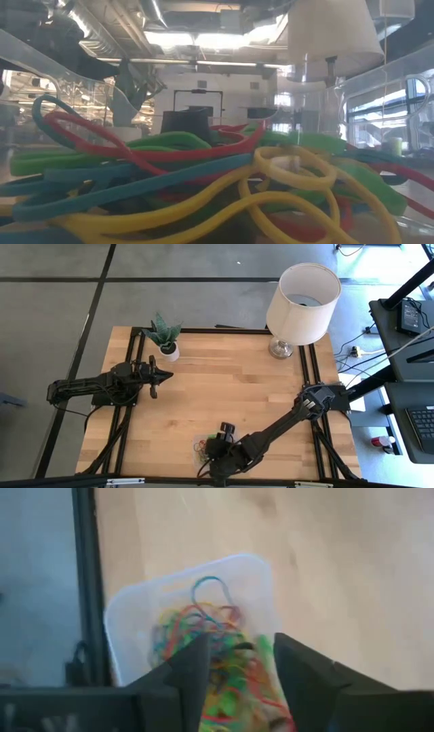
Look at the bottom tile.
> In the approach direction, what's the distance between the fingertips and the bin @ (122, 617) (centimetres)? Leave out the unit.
12.6
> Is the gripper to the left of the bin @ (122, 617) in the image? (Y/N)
N.
